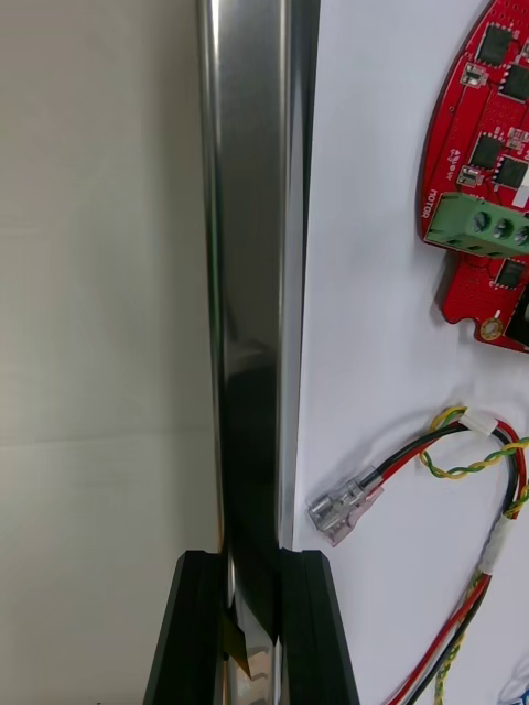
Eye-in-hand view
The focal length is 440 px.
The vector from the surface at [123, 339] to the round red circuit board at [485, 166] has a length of 11.3 cm.
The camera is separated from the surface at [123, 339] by 12.8 cm.
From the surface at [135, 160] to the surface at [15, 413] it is 8.4 cm.
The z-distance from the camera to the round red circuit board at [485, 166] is 11.9 cm.
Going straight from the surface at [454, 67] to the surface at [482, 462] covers 12.7 cm.
